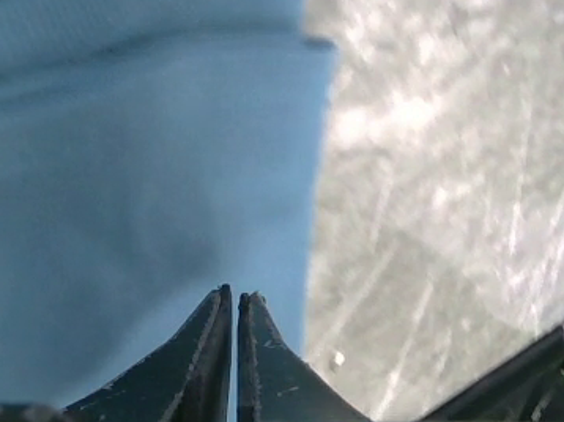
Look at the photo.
How much larger is the depth of pixel (x=533, y=358) than that of pixel (x=315, y=139)?
Answer:
18.4 cm.
Estimate the camera's range to pixel (x=547, y=307).
Answer:
36.7 cm.
i need the depth for pixel (x=57, y=347)
Answer:
16.3 cm.
Pixel (x=547, y=307) is how far from pixel (x=533, y=358)?
Answer:
3.3 cm.
